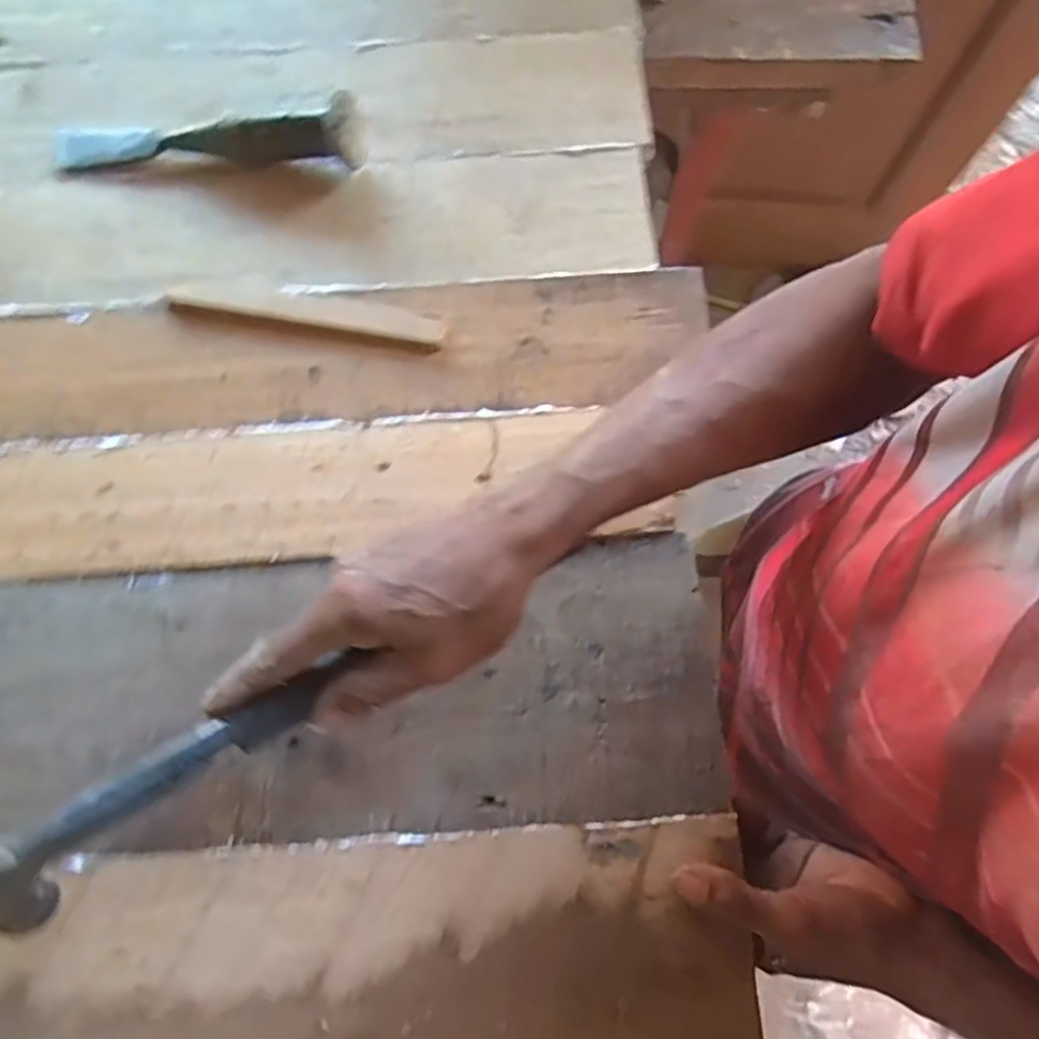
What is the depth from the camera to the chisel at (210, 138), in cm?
50.9
